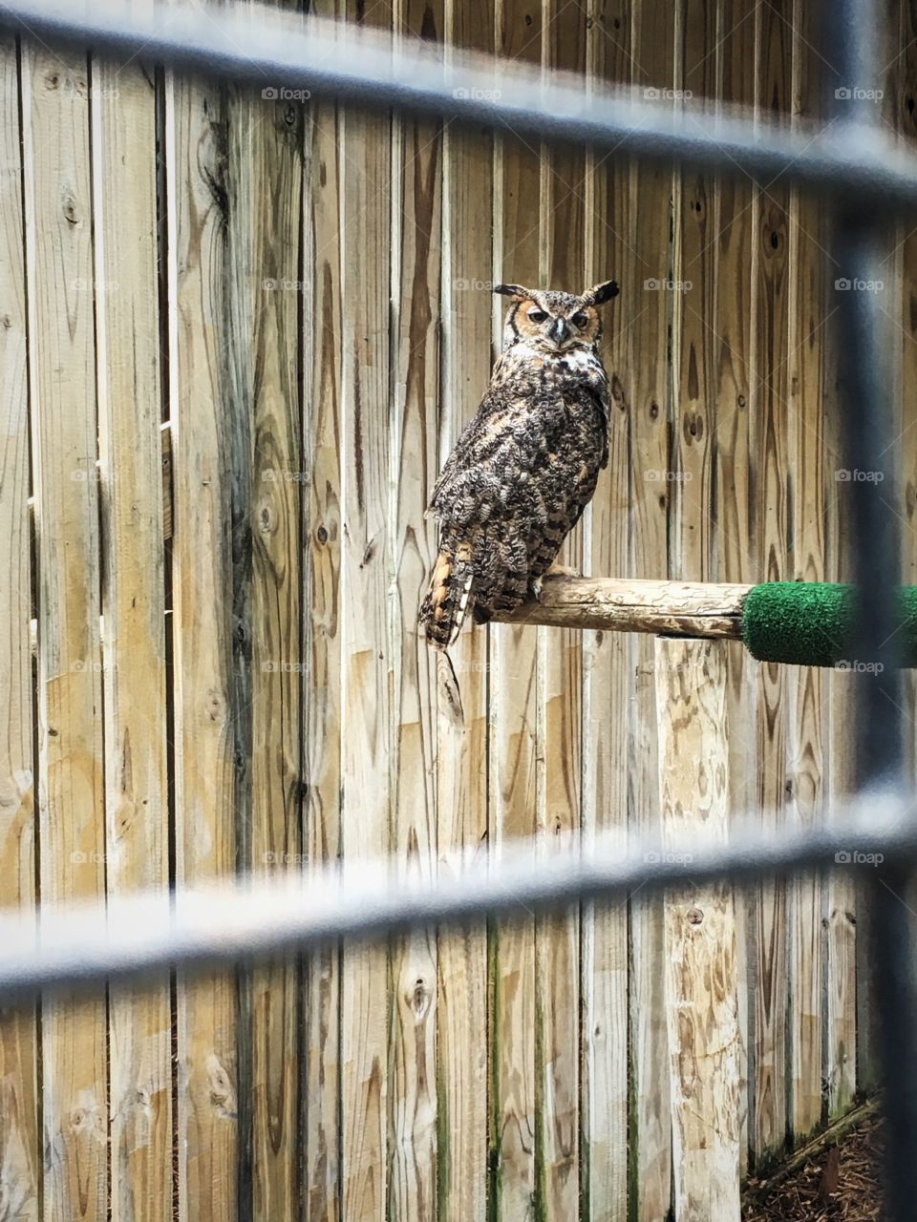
3D dist the owl @ x=522, y=459 to the wooden perch @ x=638, y=606 = 0.3 m
distance camera to the wooden perch @ x=638, y=606 = 2.0 m
camera-to-owl @ x=522, y=459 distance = 2.2 m
measured depth of point x=916, y=1041 = 1.0 m
point x=769, y=622 camera distance = 1.8 m
point x=916, y=1041–point x=379, y=480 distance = 1.3 m
